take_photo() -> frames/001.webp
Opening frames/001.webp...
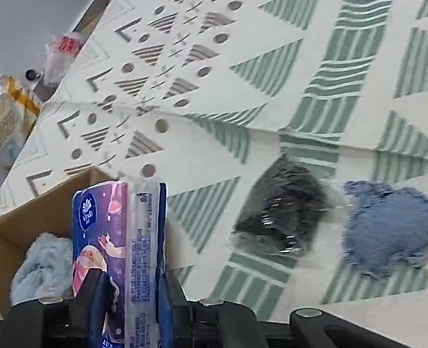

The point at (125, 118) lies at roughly 48.2 cm from the camera.
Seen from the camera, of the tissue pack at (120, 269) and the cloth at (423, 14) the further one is the cloth.
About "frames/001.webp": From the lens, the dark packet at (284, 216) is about 28.6 cm away.
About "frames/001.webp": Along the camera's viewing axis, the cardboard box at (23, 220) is 37.9 cm out.
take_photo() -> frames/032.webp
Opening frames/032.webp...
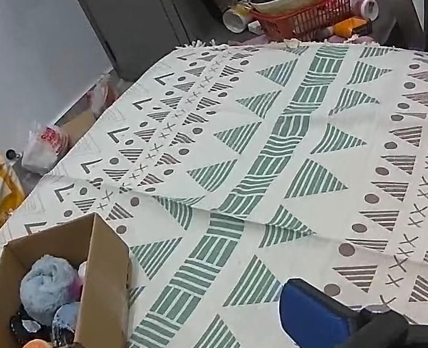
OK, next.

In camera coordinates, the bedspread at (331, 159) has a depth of 58.0 cm.
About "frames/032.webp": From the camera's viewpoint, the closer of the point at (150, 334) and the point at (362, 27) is the point at (150, 334).
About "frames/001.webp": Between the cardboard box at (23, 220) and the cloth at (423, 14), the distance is 39.5 cm.
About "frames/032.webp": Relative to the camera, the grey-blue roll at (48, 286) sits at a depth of 50.9 cm.
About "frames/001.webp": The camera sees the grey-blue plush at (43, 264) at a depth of 35.9 cm.
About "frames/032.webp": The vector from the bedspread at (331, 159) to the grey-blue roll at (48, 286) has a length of 38.9 cm.
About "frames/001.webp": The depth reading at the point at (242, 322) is 9.0 cm.
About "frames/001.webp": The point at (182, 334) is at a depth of 9.2 cm.
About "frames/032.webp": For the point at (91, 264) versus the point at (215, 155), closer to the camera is the point at (91, 264).
